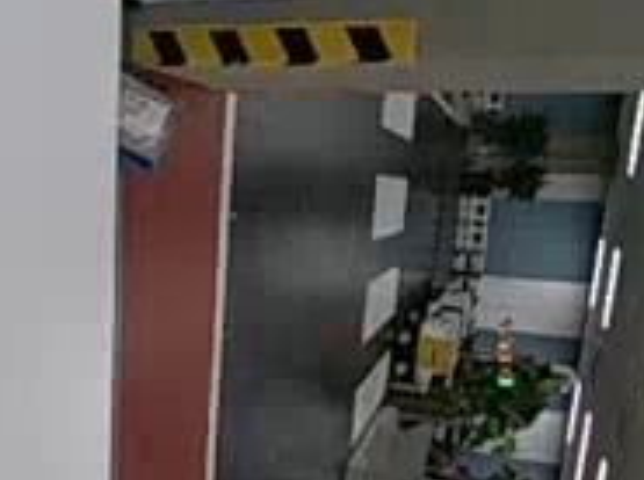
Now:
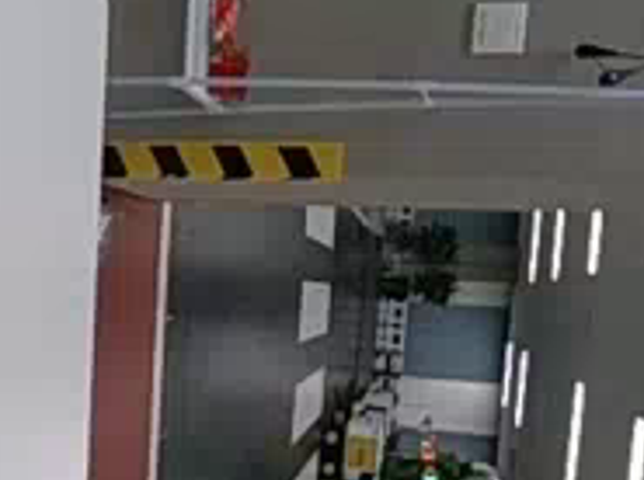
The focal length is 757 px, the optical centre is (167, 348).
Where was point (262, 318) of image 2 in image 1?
[333, 216]
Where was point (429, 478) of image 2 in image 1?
[505, 380]
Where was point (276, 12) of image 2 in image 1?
out of view
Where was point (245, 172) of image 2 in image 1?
[310, 56]
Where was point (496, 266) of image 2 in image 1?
[591, 157]
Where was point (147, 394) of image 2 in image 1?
[211, 293]
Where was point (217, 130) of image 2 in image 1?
[280, 11]
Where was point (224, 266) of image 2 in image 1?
[293, 160]
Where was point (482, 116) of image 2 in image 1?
out of view
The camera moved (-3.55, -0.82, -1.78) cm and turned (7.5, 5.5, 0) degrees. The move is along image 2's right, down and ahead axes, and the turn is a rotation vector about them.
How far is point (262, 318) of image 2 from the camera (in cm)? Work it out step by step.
In image 1: (333, 216)
Lens distortion: small
Without the rotation = (333, 216) rotated by (-7.5, -5.5, 0) degrees = (256, 318)
Shift in x = 256 − 262 = -6 px, too small to triangulate
Depth ≈ 507.5 cm
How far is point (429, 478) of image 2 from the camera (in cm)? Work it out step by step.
In image 1: (505, 380)
Lens distortion: small
Without the rotation = (505, 380) rotated by (-7.5, -5.5, 0) degrees = (425, 477)
Shift in x = 425 − 429 = -4 px, too small to triangulate
Depth ≈ 900.1 cm
